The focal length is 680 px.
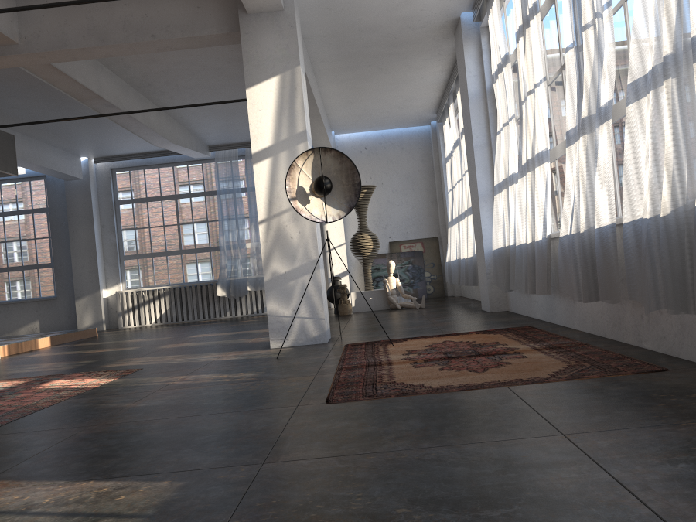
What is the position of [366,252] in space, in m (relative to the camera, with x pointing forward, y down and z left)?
(12.72, -0.16, -0.34)

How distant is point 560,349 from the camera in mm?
4683

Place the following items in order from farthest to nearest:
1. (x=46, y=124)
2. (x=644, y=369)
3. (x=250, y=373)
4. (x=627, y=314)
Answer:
(x=46, y=124) > (x=250, y=373) > (x=627, y=314) > (x=644, y=369)

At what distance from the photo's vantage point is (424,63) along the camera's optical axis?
434 inches

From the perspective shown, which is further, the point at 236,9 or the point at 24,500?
the point at 236,9

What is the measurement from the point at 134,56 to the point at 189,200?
22.3 feet

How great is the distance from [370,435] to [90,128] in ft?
39.6

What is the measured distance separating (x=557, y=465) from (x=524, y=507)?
0.38 m

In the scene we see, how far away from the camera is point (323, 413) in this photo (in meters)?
3.34

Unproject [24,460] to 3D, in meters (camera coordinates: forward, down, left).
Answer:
(2.98, 0.86, 1.39)

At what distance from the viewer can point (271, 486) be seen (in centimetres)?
222

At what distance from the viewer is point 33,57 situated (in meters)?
7.53

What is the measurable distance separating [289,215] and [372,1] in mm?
3117

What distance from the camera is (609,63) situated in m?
4.39

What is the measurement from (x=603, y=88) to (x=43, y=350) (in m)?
9.06

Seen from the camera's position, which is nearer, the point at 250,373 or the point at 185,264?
the point at 250,373

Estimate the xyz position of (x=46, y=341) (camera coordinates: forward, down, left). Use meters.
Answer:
(11.39, 1.32, 4.96)

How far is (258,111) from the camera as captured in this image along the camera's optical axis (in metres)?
7.12

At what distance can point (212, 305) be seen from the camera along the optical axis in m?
15.7

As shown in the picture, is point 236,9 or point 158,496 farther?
point 236,9

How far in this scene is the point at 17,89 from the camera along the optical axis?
10.5m

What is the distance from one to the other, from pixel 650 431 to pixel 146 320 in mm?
14567

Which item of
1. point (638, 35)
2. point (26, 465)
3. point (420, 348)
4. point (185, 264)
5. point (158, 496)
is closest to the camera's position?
point (158, 496)
